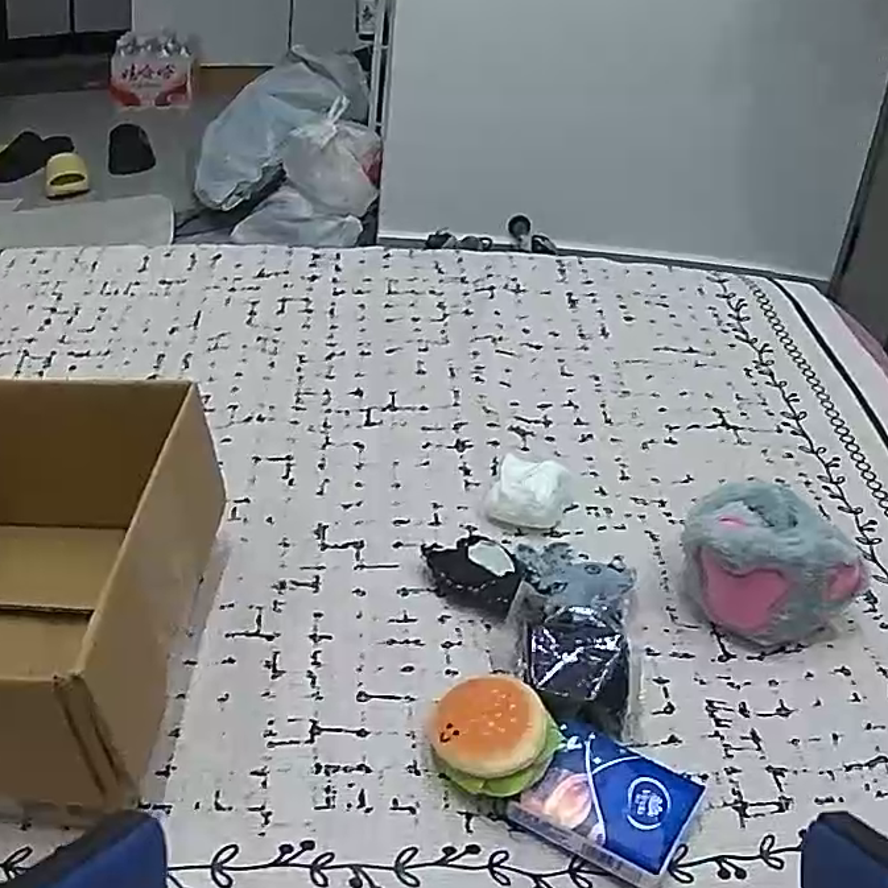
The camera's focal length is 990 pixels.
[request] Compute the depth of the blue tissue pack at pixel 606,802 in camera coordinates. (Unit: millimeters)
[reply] 407 millimeters.
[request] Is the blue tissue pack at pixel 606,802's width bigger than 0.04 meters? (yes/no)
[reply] Yes.
